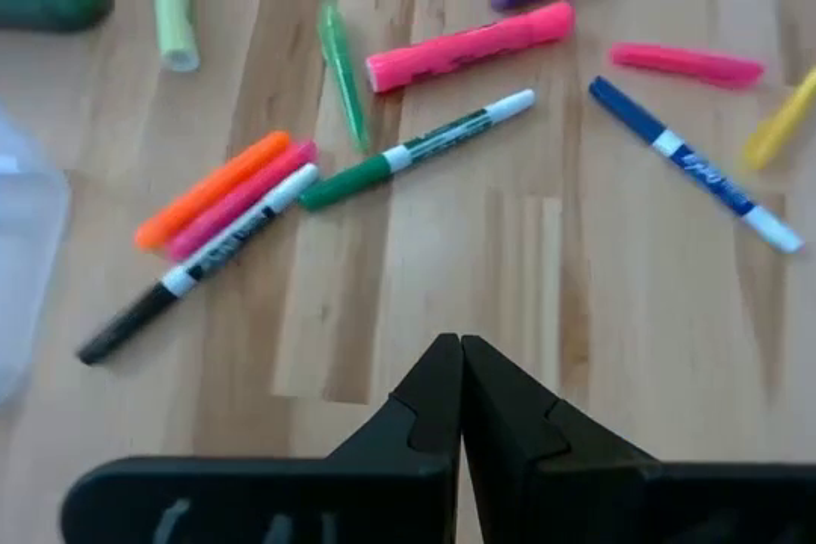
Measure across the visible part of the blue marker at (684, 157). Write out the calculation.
Real size ≈ 13.8 cm
Edges: (593, 82), (797, 249)
Size in pixels = √((797 − 593)² + (249 − 82)²) = 264 px
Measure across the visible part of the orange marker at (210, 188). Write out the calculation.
Real size ≈ 8.9 cm
Edges: (138, 245), (284, 132)
Size in pixels = √((284 − 138)² + (245 − 132)²) = 185 px
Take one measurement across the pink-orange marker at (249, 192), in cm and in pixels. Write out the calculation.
Real size ≈ 8.9 cm
Edges: (168, 255), (313, 144)
Size in pixels = √((313 − 168)² + (255 − 144)²) = 183 px
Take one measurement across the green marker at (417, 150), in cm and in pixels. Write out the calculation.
Real size ≈ 13.6 cm
Edges: (303, 203), (534, 98)
Size in pixels = √((534 − 303)² + (203 − 98)²) = 254 px
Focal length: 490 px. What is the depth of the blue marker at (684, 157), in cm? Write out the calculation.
Depth = focal length × real size ÷ size in pixels = 490 × 13.8 ÷ 264 = 25.6 cm
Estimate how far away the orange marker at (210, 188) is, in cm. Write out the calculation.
Depth = focal length × real size ÷ size in pixels = 490 × 8.9 ÷ 185 = 23.6 cm
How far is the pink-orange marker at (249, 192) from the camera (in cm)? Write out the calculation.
Depth = focal length × real size ÷ size in pixels = 490 × 8.9 ÷ 183 = 23.8 cm
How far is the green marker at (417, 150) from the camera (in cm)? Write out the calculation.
Depth = focal length × real size ÷ size in pixels = 490 × 13.6 ÷ 254 = 26.2 cm
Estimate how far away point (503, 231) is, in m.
0.250
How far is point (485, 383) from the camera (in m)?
0.082
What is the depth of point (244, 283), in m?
0.235
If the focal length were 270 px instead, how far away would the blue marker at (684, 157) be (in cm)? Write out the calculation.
Depth = focal length × real size ÷ size in pixels = 270 × 13.8 ÷ 264 = 14.1 cm
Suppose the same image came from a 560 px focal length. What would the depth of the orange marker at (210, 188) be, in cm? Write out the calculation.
Depth = focal length × real size ÷ size in pixels = 560 × 8.9 ÷ 185 = 26.9 cm
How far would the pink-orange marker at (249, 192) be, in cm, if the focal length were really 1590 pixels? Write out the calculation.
Depth = focal length × real size ÷ size in pixels = 1590 × 8.9 ÷ 183 = 77.3 cm
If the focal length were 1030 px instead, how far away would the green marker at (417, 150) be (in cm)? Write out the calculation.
Depth = focal length × real size ÷ size in pixels = 1030 × 13.6 ÷ 254 = 55.1 cm
